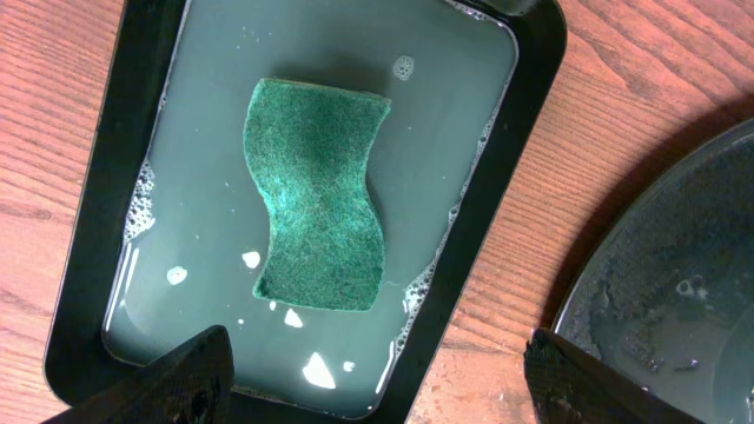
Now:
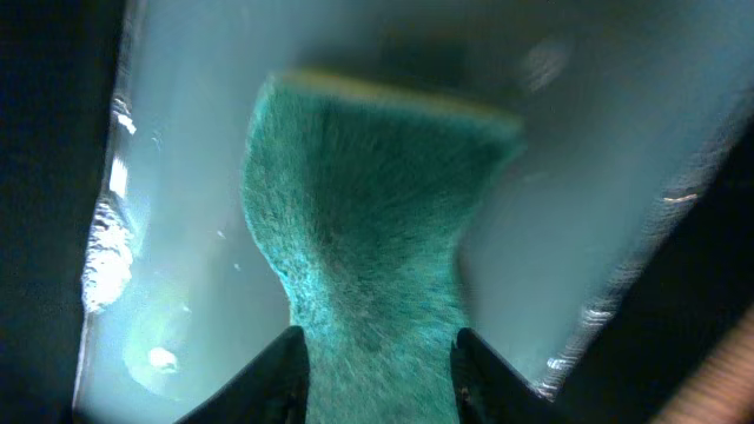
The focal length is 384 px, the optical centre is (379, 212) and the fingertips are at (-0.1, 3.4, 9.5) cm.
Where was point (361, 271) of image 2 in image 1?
[314, 178]
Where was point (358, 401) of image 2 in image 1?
[316, 266]
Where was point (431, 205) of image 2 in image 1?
[349, 140]
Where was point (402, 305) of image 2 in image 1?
[338, 203]
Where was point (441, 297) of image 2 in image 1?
[361, 202]
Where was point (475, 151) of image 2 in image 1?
[368, 111]
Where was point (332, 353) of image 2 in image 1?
[299, 239]
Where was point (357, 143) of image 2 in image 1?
[308, 108]
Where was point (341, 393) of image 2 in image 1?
[305, 264]
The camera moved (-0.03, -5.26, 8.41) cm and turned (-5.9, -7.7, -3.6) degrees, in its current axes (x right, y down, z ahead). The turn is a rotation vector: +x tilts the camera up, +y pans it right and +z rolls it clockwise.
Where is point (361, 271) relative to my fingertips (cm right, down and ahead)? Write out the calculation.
Same point in image 1: (314, 178)
Lens distortion: small
With the camera's turn undone = (314, 178) rotated by (5.9, 7.7, 3.6) degrees = (369, 136)
Parallax in y = 136 − 271 = -135 px
Pixels from centre = 136 − 212 = -76 px
Depth = (focal length × move down − pixels from centre × move ahead) ÷ parallax = (384 × (-5.26) − (-76) × 8.41) ÷ (-135) = (-2019.84 − (-639.16)) ÷ (-135) = -1380.68 ÷ (-135) = 10.2 cm
Right of the camera = (x − centre x) × depth ÷ focal length = (361 − 379) × 10.2 ÷ 384 = -0.5 cm
Down from the camera = (y − centre y) × depth ÷ focal length = (271 − 212) × 10.2 ÷ 384 = 1.6 cm
From the fingertips = (right, down, depth) − fingertips = (-0.5, 1.6, 10.2) − (-0.1, 3.4, 9.5) = (-0.4, -1.8, 0.7) cm
Is that point where the fingertips would close? maybe
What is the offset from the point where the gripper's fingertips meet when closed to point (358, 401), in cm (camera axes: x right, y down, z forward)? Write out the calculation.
Same point in image 1: (316, 266)
Lens distortion: small
With the camera's turn undone = (316, 266) rotated by (5.9, 7.7, 3.6) degrees = (367, 223)
Parallax in y = 223 − 401 = -178 px
Pixels from centre = 223 − 212 = 11 px
Depth = (focal length × move down − pixels from centre × move ahead) ÷ parallax = (384 × (-5.26) − 11 × 8.41) ÷ (-178) = (-2019.84 − 92.51) ÷ (-178) = -2112.35 ÷ (-178) = 11.9 cm
Right of the camera = (x − centre x) × depth ÷ focal length = (358 − 379) × 11.9 ÷ 384 = -0.7 cm
Down from the camera = (y − centre y) × depth ÷ focal length = (401 − 212) × 11.9 ÷ 384 = 5.9 cm
From the fingertips = (right, down, depth) − fingertips = (-0.7, 5.9, 11.9) − (-0.1, 3.4, 9.5) = (-0.6, 2.5, 2.4) cm
Is that point where the fingertips would close? no
